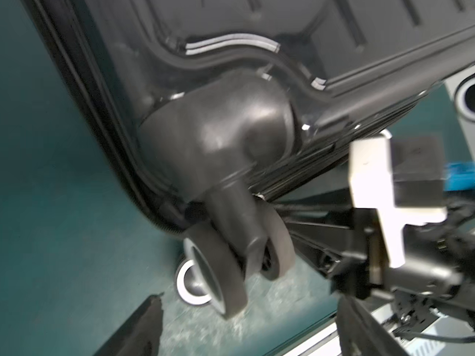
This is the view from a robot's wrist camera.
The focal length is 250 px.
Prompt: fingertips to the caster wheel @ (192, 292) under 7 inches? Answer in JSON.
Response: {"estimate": false}

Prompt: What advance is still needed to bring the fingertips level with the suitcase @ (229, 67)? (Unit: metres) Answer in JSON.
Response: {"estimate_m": 0.070}

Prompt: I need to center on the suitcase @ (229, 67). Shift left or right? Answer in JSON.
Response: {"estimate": "left"}

